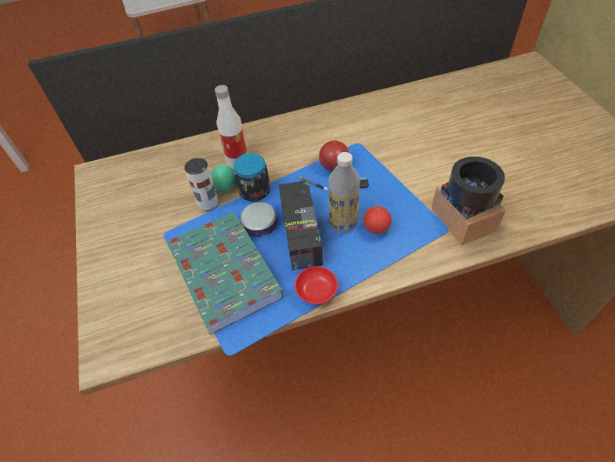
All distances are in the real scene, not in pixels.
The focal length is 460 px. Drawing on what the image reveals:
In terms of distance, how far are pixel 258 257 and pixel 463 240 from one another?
0.457 metres

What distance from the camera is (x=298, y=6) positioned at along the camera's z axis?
50.44 inches

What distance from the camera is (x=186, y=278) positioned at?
3.239 feet

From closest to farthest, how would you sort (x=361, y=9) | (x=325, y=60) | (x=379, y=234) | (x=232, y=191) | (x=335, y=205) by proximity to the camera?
(x=335, y=205)
(x=379, y=234)
(x=232, y=191)
(x=361, y=9)
(x=325, y=60)

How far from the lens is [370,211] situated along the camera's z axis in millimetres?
1048

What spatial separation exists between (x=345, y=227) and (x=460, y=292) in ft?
3.164

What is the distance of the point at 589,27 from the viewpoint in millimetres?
1284

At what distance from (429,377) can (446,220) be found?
2.583ft

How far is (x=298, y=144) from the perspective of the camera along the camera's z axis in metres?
1.283

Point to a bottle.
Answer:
[344, 195]

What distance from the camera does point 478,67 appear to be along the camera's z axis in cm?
146.3

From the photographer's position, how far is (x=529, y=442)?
1.492 m

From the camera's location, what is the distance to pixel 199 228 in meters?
1.068

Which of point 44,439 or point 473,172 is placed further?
point 44,439

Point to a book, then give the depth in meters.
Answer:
(224, 272), 0.991 meters

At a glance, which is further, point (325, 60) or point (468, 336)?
point (468, 336)

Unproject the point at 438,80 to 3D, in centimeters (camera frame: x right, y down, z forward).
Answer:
(40.2, -46.3, 143.1)

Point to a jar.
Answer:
(251, 176)

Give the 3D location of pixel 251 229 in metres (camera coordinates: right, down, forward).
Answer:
(-0.128, -0.004, 1.064)

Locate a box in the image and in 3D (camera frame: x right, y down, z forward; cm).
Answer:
(301,225), at (-1.4, -1.2, 100.9)

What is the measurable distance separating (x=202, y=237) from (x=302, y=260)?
23.9 cm
